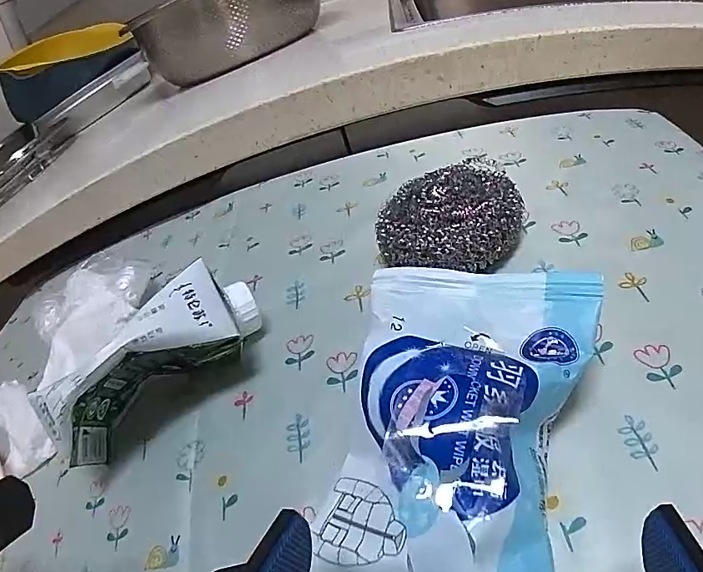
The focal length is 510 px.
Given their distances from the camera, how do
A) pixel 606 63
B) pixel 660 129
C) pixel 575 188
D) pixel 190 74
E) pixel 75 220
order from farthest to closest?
pixel 190 74
pixel 75 220
pixel 606 63
pixel 660 129
pixel 575 188

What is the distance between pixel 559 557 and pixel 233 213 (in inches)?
13.90

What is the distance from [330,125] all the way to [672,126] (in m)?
0.263

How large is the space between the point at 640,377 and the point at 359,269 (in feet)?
0.529

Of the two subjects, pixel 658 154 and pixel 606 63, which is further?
pixel 606 63

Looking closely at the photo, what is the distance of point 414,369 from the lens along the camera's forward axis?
0.494ft

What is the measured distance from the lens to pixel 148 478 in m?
0.230

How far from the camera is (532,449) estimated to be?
0.147m

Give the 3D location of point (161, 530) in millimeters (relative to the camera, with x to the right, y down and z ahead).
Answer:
(-91, 102, 202)

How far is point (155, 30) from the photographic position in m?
0.534

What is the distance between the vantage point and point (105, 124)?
67.1cm

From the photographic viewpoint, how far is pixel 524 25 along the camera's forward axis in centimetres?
37.3

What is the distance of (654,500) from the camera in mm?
137

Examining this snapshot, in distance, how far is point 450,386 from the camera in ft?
0.470

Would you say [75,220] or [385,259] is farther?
[75,220]

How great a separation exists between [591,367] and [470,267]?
0.077 m

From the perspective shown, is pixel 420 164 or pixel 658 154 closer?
pixel 658 154

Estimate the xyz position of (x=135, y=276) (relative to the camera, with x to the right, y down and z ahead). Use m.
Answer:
(-0.154, -0.012, 0.345)

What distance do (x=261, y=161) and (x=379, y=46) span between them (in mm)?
142

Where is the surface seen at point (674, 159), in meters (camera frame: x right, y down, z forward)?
(0.200, -0.091, 0.282)

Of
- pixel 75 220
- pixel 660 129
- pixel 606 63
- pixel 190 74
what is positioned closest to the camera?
pixel 660 129

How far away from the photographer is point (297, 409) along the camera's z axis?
22.6 centimetres
